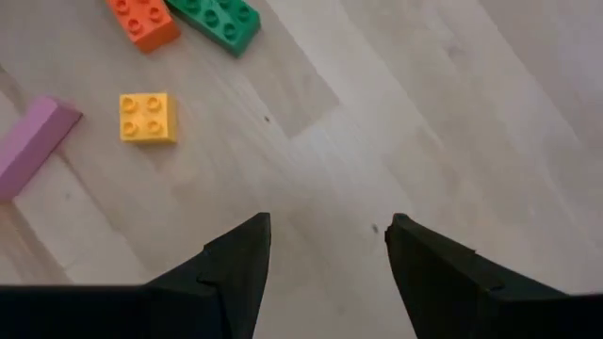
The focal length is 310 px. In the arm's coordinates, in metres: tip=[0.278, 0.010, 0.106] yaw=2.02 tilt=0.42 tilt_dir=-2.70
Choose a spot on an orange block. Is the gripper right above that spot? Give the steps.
Orange block: pixel (147, 23)
Spot straight below the gripper: (314, 206)
Error right in the picture: about -0.118 m
Error up in the picture: about 0.127 m
Picture right, in the arm's axes = (cos(yaw), sin(yaw)) = (cos(2.02), sin(2.02)) = (-0.434, 0.901)
Picture up, in the arm's axes = (-sin(yaw), cos(yaw)) = (-0.901, -0.434)
Move = error right * picture right + error up * picture up = -0.118 * (-0.434, 0.901) + 0.127 * (-0.901, -0.434) = (-0.063, -0.161) m
Goal = tip + move = (0.278, 0.010) + (-0.063, -0.161) = (0.215, -0.151) m
Distance to move = sqrt((-0.063)^2 + (-0.161)^2) = 0.173 m
Lined up (within 0.02 m)? 0.173 >= 0.02, so no
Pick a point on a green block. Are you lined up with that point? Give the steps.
Green block: pixel (224, 19)
Spot straight below the gripper: (314, 206)
Error right in the picture: about -0.065 m
Error up in the picture: about 0.131 m
Picture right, in the arm's axes = (cos(yaw), sin(yaw)) = (cos(2.02), sin(2.02)) = (-0.434, 0.901)
Picture up, in the arm's axes = (-sin(yaw), cos(yaw)) = (-0.901, -0.434)
Move = error right * picture right + error up * picture up = -0.065 * (-0.434, 0.901) + 0.131 * (-0.901, -0.434) = (-0.090, -0.115) m
Goal = tip + move = (0.278, 0.010) + (-0.090, -0.115) = (0.188, -0.105) m
Distance to move = sqrt((-0.090)^2 + (-0.115)^2) = 0.146 m
Lined up (within 0.02 m)? 0.146 >= 0.02, so no
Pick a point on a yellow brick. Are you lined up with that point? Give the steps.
Yellow brick: pixel (147, 108)
Spot straight below the gripper: (314, 206)
Error right in the picture: about -0.115 m
Error up in the picture: about 0.066 m
Picture right, in the arm's axes = (cos(yaw), sin(yaw)) = (cos(2.02), sin(2.02)) = (-0.434, 0.901)
Picture up, in the arm's axes = (-sin(yaw), cos(yaw)) = (-0.901, -0.434)
Move = error right * picture right + error up * picture up = -0.115 * (-0.434, 0.901) + 0.066 * (-0.901, -0.434) = (-0.010, -0.132) m
Goal = tip + move = (0.278, 0.010) + (-0.010, -0.132) = (0.268, -0.122) m
Distance to move = sqrt((-0.010)^2 + (-0.132)^2) = 0.132 m
Lined up (within 0.02 m)? 0.132 >= 0.02, so no
